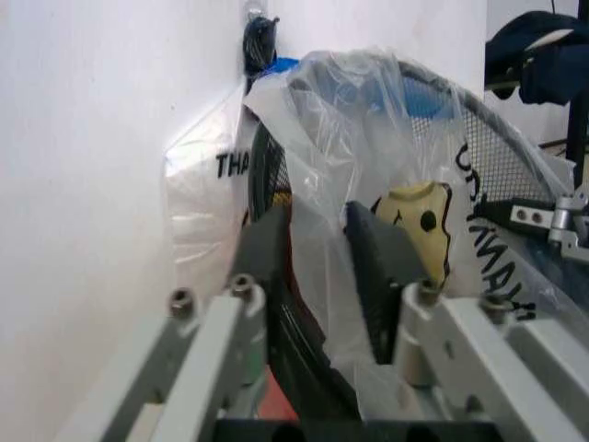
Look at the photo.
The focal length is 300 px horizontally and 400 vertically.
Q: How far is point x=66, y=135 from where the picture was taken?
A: ~35 cm.
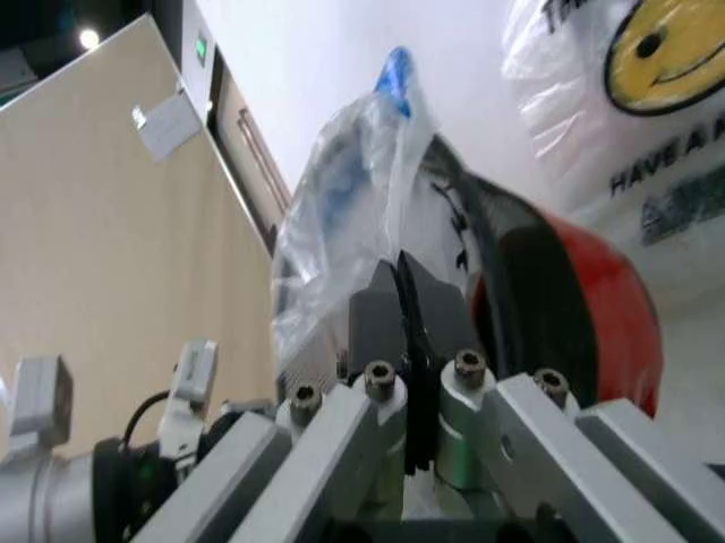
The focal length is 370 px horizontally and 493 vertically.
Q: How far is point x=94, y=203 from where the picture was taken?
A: ~153 cm.
